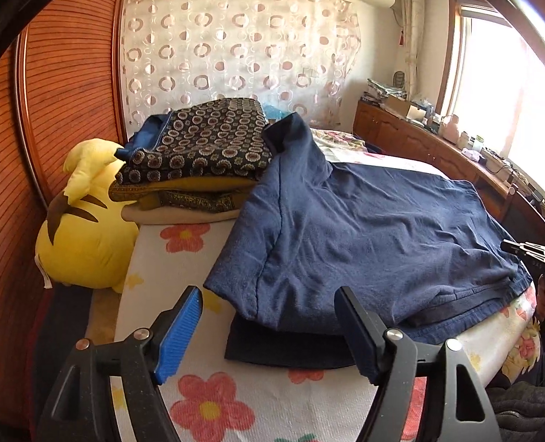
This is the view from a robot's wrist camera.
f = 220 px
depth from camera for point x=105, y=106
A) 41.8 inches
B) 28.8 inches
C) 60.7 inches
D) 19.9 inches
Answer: B
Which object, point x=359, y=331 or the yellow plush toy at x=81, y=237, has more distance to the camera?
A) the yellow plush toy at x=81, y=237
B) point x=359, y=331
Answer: A
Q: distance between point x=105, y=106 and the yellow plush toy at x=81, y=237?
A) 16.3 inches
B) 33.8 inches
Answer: B
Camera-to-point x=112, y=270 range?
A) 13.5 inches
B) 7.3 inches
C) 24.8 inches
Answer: A
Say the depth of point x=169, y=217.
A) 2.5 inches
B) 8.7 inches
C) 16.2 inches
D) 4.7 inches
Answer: B
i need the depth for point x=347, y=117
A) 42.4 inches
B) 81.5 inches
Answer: B
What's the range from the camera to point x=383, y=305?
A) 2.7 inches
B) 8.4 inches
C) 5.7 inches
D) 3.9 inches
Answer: C
